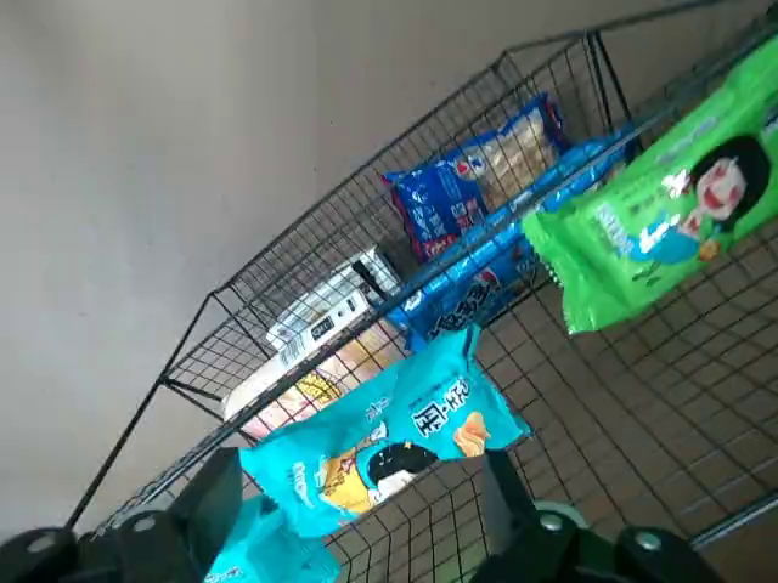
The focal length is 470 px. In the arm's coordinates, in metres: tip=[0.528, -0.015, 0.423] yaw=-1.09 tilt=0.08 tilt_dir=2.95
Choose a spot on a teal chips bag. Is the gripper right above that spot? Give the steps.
Teal chips bag: pixel (390, 443)
Where the gripper would land: (375, 405)
Gap right in the picture ~ 0.007 m
Gap up in the picture ~ -0.007 m
Picture right, in the arm's axes = (cos(yaw), sin(yaw)) = (cos(-1.09), sin(-1.09)) = (0.462, -0.887)
Picture up, in the arm's axes = (-sin(yaw), cos(yaw)) = (0.887, 0.462)
Move = gap right * picture right + gap up * picture up = 0.007 * (0.462, -0.887) + (-0.007) * (0.887, 0.462) = (-0.003, -0.009) m
Target = tip + move = (0.528, -0.015) + (-0.003, -0.009) = (0.525, -0.024) m
Distance to move = sqrt((-0.003)**2 + (-0.009)**2) = 0.009 m
Lined up (within 0.02 m)? 0.009 < 0.02, so yes
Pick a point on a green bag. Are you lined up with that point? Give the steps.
Green bag: pixel (664, 220)
Where the gripper would land: (375, 405)
Gap right in the picture ~ 0.102 m
Gap up in the picture ~ 0.077 m
Picture right, in the arm's axes = (cos(yaw), sin(yaw)) = (cos(-1.09), sin(-1.09)) = (0.462, -0.887)
Picture up, in the arm's axes = (-sin(yaw), cos(yaw)) = (0.887, 0.462)
Move = gap right * picture right + gap up * picture up = 0.102 * (0.462, -0.887) + 0.077 * (0.887, 0.462) = (0.115, -0.055) m
Target = tip + move = (0.528, -0.015) + (0.115, -0.055) = (0.643, -0.070) m
Distance to move = sqrt(0.115**2 + (-0.055)**2) = 0.127 m
Lined up (within 0.02 m)? 0.127 >= 0.02, so no
